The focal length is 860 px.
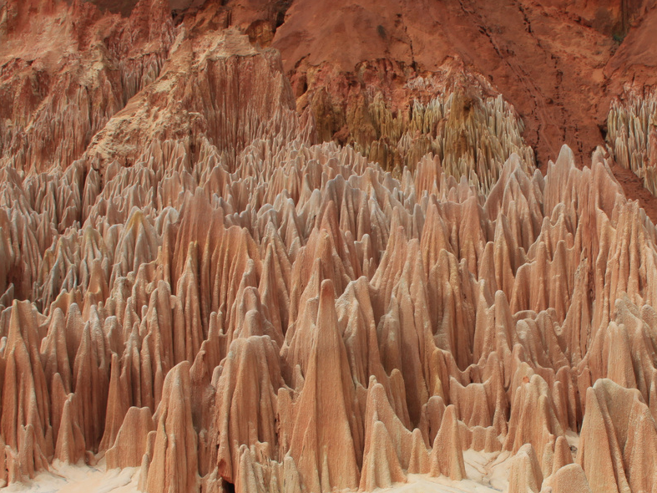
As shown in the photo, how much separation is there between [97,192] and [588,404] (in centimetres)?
1147

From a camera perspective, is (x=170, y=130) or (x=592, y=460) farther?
(x=170, y=130)

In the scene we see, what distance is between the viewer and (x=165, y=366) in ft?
36.0

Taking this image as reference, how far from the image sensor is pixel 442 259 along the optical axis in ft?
36.3

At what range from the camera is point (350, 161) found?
16.8 meters

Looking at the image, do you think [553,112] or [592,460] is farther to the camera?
[553,112]

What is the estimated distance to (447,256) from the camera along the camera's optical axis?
36.5ft

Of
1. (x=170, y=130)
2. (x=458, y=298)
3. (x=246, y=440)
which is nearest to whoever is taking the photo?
(x=246, y=440)

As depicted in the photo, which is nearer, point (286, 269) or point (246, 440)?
point (246, 440)

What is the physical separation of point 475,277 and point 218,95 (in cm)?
888

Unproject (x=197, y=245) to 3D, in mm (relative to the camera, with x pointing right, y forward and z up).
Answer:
(-1787, 12496, 1)

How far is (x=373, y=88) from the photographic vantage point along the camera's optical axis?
1803 cm

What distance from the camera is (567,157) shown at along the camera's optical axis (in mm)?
12904

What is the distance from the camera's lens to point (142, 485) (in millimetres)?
8914

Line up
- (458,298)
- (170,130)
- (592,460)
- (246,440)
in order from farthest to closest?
(170,130) → (458,298) → (246,440) → (592,460)

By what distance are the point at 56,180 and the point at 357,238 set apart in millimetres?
6492

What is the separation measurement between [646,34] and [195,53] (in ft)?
32.7

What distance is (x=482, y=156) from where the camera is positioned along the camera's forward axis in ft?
54.5

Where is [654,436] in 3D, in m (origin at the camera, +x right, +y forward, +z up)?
(2.94, 7.40, -1.71)

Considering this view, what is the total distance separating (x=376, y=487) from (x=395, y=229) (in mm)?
4269

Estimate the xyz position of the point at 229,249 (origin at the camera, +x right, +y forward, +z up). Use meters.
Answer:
(-1.33, 12.33, -0.05)

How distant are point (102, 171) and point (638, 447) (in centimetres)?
1260

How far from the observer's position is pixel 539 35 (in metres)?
20.0
